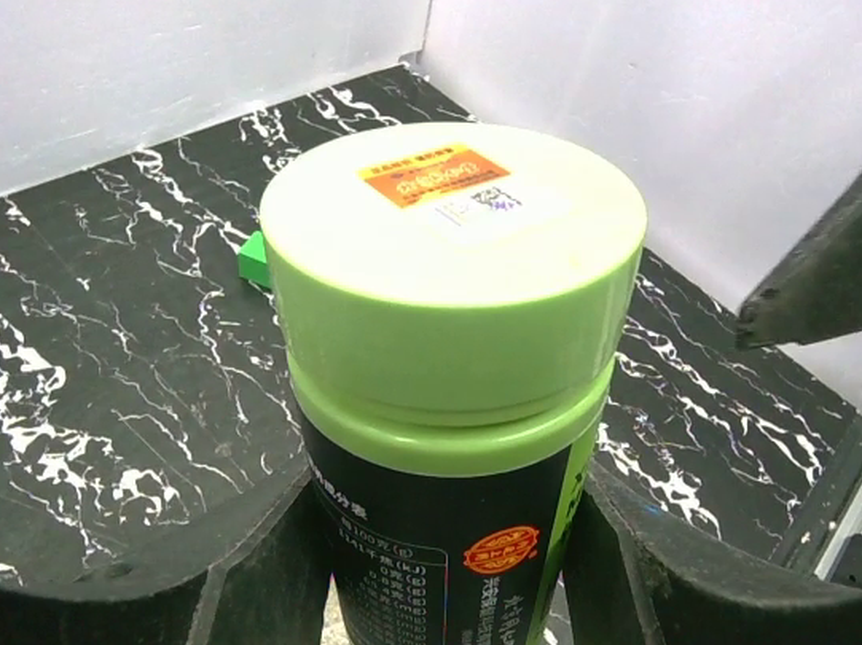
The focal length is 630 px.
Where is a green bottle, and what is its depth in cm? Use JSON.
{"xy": [454, 258], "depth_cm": 6.8}
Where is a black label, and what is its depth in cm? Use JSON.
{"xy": [440, 559], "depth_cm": 9.4}
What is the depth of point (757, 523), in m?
0.545
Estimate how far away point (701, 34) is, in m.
0.603
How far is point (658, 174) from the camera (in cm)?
70.5
